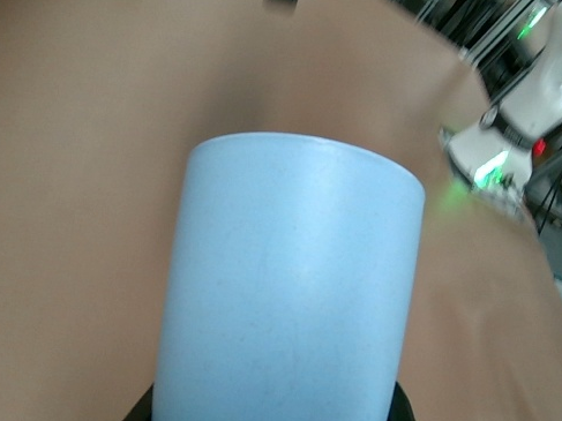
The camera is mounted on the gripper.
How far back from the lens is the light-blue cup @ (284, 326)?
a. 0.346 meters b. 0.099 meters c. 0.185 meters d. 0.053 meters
b
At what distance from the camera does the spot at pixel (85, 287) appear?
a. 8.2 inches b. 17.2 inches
b
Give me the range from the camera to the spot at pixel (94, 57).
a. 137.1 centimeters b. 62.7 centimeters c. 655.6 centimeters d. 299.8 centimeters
b
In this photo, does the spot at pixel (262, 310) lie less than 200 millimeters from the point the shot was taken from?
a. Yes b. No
a
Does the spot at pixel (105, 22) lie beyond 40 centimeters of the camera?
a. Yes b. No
a
